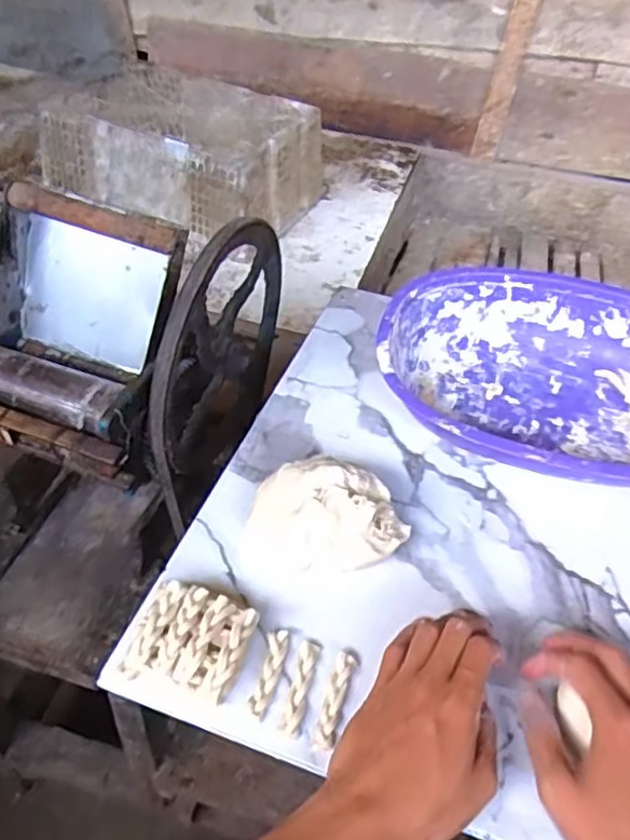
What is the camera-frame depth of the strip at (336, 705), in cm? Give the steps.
Edge pixels: (350, 649), (320, 750)
Physical size across the view: about 6.5 cm
Size in the image = sqrt((350 - 320)^2 + (750 - 649)^2) = 105 px
Focal length: about 670 px
Distance = focal length * physical size / size in the image = 670 * 6.5 / 105 = 41.5 cm
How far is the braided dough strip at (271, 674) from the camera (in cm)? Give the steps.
Edge pixels: (283, 629), (256, 718)
Physical size across the view: about 5.9 cm
Size in the image = sqrt((283 - 256)^2 + (718 - 629)^2) = 93 px
Distance = focal length * physical size / size in the image = 670 * 5.9 / 93 = 42.5 cm
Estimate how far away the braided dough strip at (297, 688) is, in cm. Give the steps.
Edge pixels: (312, 640), (287, 736)
Physical size across the view: about 6.2 cm
Size in the image = sqrt((312 - 287)^2 + (736 - 640)^2) = 99 px
Distance = focal length * physical size / size in the image = 670 * 6.2 / 99 = 42.0 cm
